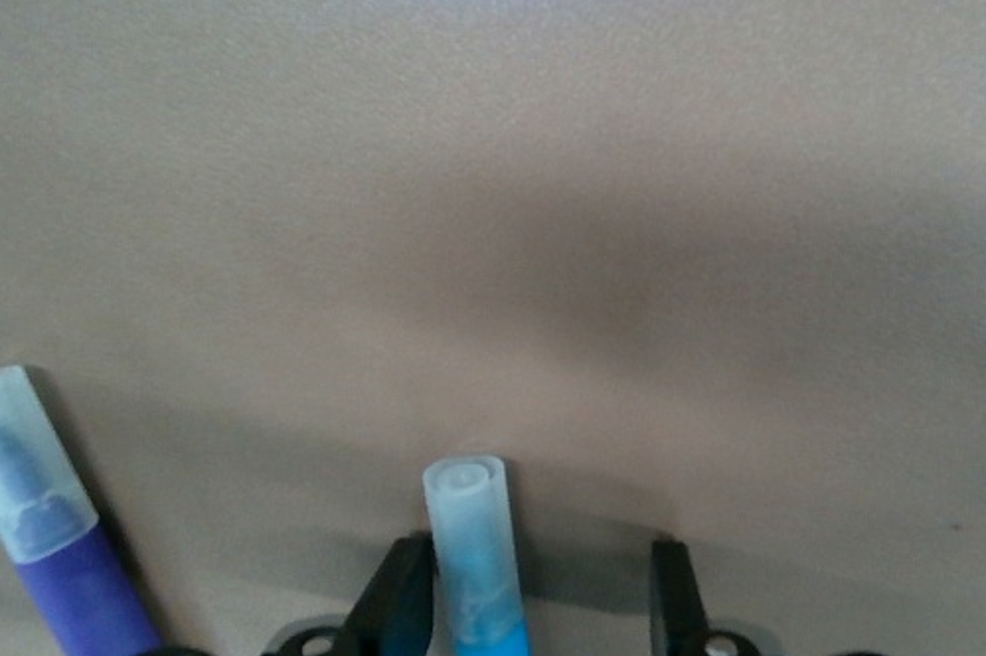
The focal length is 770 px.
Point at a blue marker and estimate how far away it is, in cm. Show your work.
Location: (489, 641)
Edge pixels: (448, 625), (525, 614)
Span in pixels = √((525 − 448)² + (625 − 614)²) = 78 px
Actual span ≈ 1.5 cm
Depth = focal length × actual span / span in pixels = 770 × 1.5 / 78 = 14.8 cm
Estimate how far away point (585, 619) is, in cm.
16.3
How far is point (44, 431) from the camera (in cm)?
14.7
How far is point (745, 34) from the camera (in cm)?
12.5
